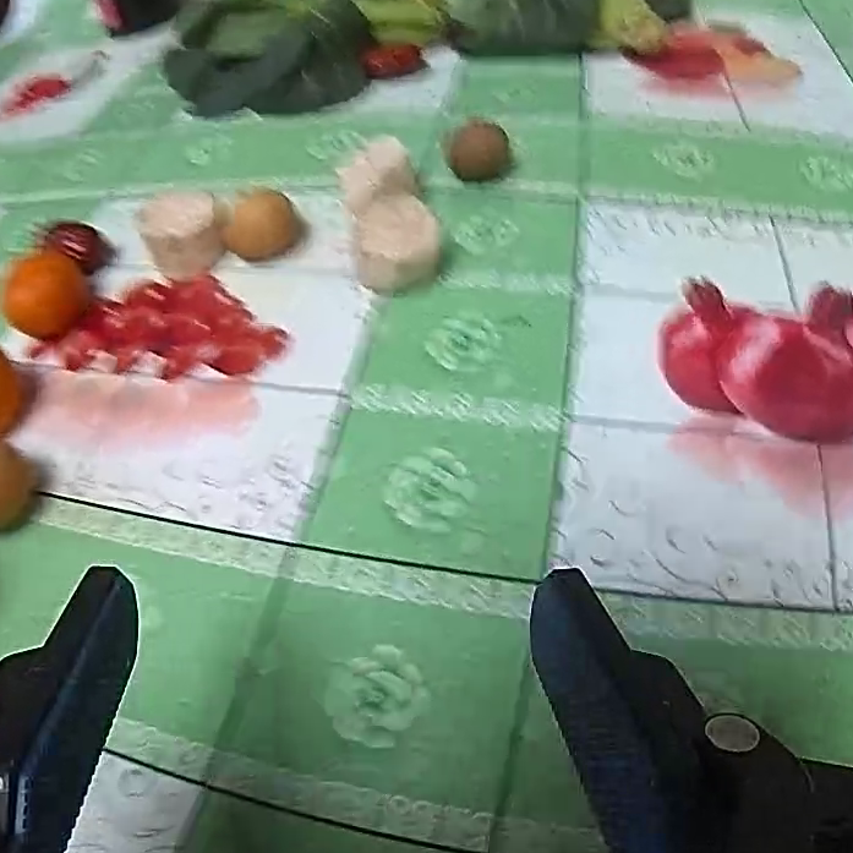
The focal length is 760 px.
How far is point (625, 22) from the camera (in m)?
0.290
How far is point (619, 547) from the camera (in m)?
0.157
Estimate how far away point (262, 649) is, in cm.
15.9
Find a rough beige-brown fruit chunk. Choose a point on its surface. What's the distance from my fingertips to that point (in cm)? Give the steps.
Where the fingertips would meet: pixel (324, 600), depth ≈ 12.9 cm
Rough beige-brown fruit chunk: pixel (180, 220), depth ≈ 24.7 cm
Forward = object depth - fingertip depth = 24.7 - 12.9 = 11.8 cm
Right of the fingertips ≈ -4.7 cm
Down from the fingertips ≈ -9.4 cm
Straight-line distance = sqrt(forward^2 + right^2 + down^2) = sqrt(11.8^2 + (-4.7)^2 + (-9.4)^2) = 15.8 cm
